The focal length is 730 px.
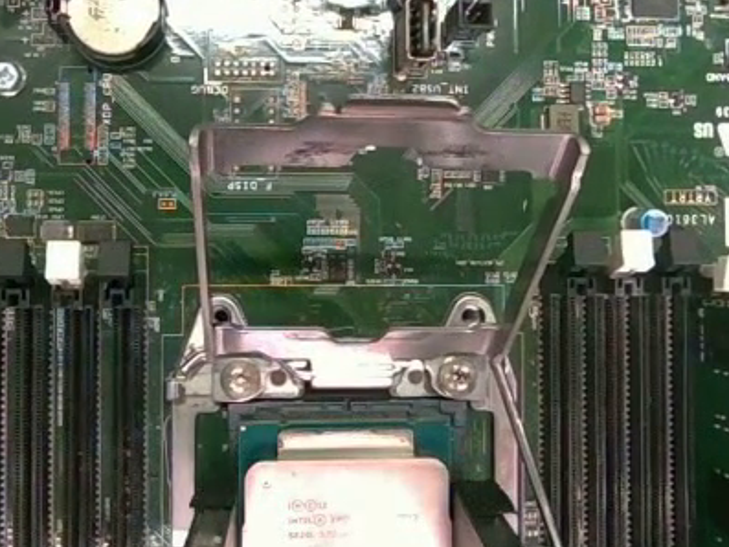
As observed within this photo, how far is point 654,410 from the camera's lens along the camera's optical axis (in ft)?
0.56

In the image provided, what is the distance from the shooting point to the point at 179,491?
0.16 meters

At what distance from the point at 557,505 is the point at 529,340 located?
37 mm

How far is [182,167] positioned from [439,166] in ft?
0.19

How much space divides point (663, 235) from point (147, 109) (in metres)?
0.12

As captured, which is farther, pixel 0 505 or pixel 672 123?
pixel 672 123

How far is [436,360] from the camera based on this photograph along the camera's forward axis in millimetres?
162

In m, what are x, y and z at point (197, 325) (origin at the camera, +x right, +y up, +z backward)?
(-0.037, -0.011, -0.159)

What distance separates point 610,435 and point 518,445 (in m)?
0.02

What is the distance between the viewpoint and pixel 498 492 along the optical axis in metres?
0.14

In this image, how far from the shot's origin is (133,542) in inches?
6.22

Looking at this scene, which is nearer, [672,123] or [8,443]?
[8,443]

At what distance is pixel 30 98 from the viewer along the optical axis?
153 millimetres

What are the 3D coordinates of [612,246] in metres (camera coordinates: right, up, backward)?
(0.052, 0.006, -0.158)

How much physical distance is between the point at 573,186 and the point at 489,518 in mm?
78

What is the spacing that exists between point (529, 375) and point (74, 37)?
126 millimetres

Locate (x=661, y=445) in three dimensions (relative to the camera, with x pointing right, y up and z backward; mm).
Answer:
(66, -38, -170)

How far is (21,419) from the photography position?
153 mm

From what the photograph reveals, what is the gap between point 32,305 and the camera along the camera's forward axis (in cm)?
14.9

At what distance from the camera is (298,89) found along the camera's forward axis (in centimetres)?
16.2
